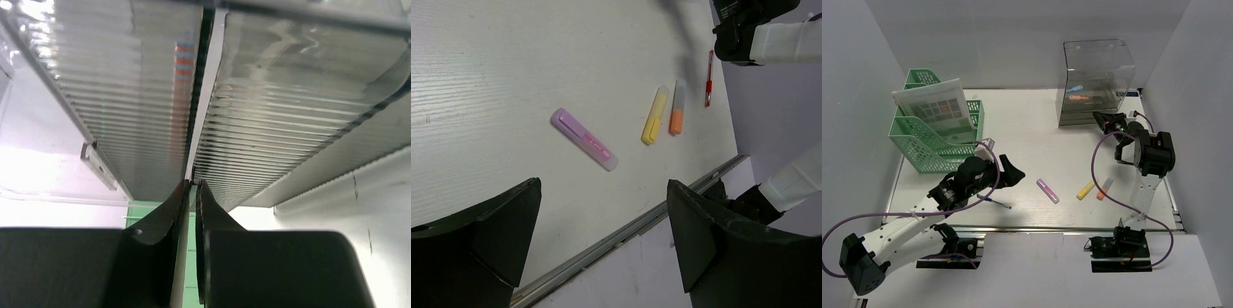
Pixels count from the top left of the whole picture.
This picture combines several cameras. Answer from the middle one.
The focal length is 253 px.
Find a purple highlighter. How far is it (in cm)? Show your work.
Location: (585, 138)
Endpoints: (554, 112), (614, 168)
Apparent size = sqrt((614 - 554)**2 + (168 - 112)**2) = 82 px
Actual size ~ 11.8 cm
Distance = focal length * actual size / apparent size = 253 * 11.8 / 82 = 36.4 cm
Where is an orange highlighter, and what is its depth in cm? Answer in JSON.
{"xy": [676, 109], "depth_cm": 48.2}
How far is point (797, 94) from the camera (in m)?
0.59
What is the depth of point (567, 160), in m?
0.33
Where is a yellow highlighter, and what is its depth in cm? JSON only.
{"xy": [654, 124], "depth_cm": 43.1}
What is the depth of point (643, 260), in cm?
40.8
